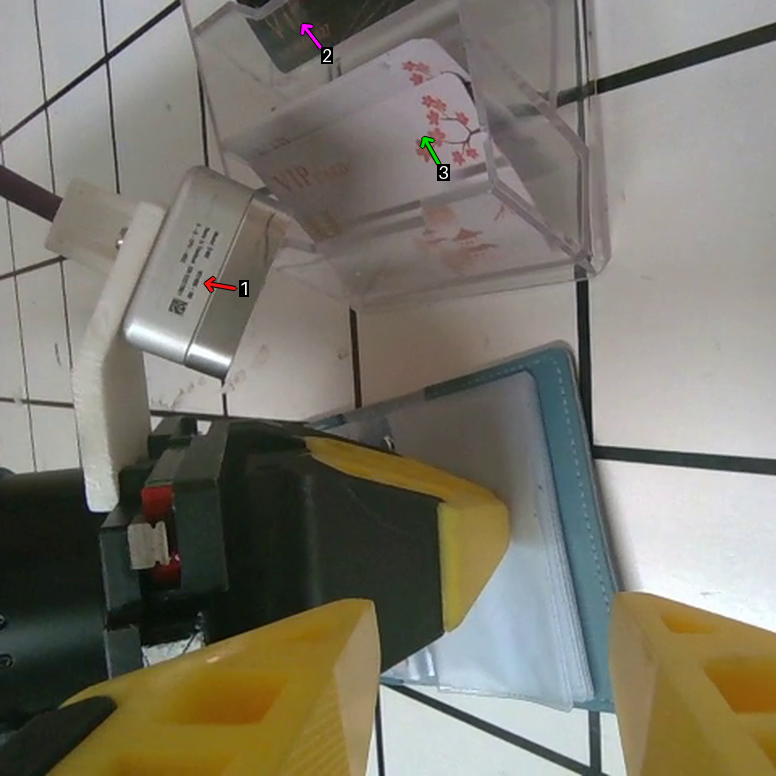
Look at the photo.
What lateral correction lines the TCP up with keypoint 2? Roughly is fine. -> Left: 2 inches
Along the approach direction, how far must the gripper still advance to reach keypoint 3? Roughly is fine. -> Approx. 4 inches
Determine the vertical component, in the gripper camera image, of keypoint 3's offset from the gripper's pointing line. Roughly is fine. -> Up: 2 inches
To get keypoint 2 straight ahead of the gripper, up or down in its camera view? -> Up
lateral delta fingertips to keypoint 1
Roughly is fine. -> Left: 2 inches
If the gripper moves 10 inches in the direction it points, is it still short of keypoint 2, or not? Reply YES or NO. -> NO
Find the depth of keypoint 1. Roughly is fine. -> Approx. 5 inches
